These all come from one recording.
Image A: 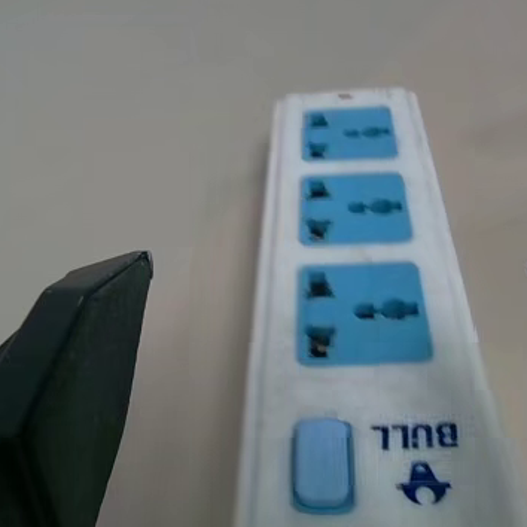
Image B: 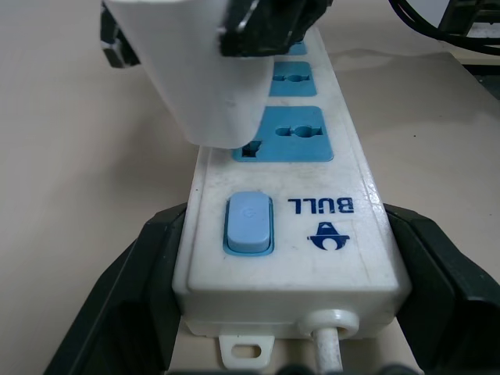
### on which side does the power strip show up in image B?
Right

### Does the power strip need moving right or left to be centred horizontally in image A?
Left

